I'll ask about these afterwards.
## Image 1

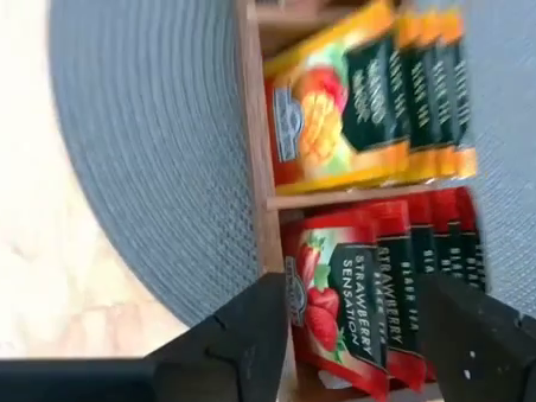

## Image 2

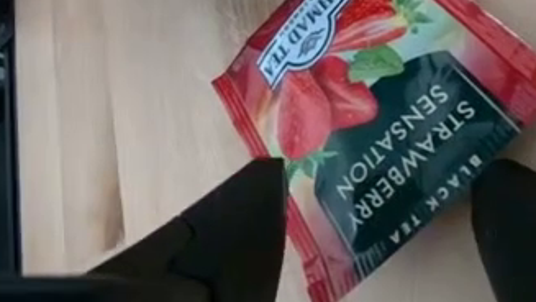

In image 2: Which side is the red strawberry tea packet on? right
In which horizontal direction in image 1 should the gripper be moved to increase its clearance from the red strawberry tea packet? left
